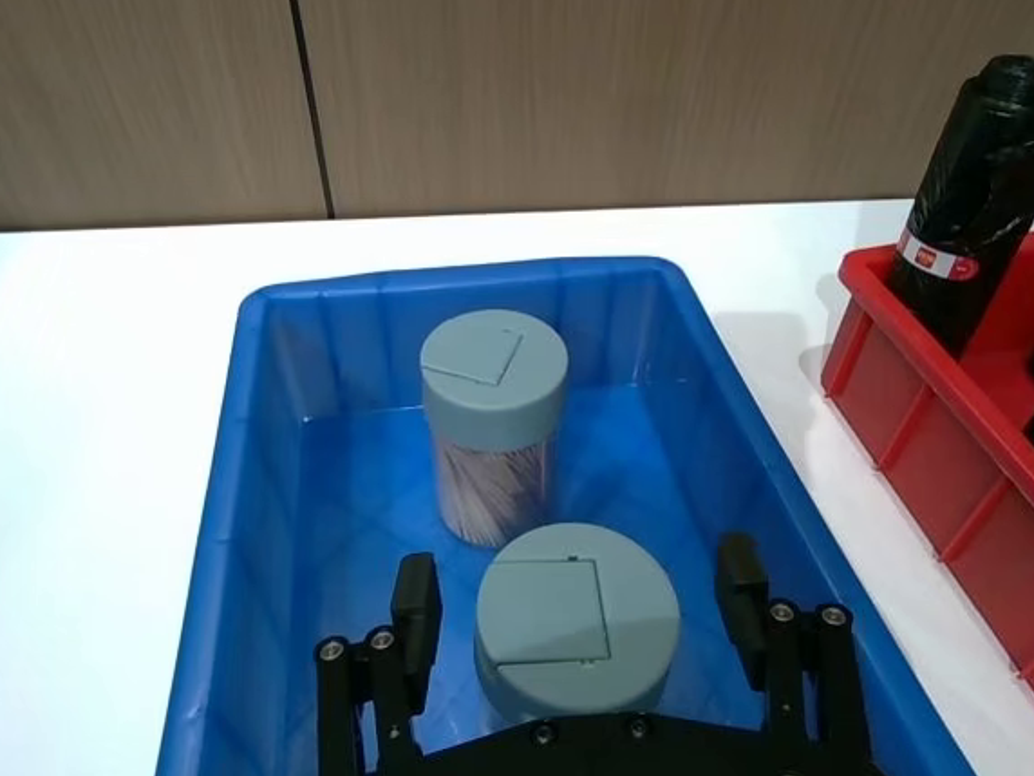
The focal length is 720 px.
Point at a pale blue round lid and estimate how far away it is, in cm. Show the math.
Position in the image: (494, 366)
Opposite edges: (423, 380), (564, 380)
Apparent size = 564 − 423 = 141 px
True size ≈ 4.3 cm
Distance from the camera = focal length × true size / apparent size = 720 × 4.3 / 141 = 22.0 cm
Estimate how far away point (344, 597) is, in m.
0.247
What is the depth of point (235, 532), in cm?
18.8
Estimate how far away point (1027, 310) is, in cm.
36.1
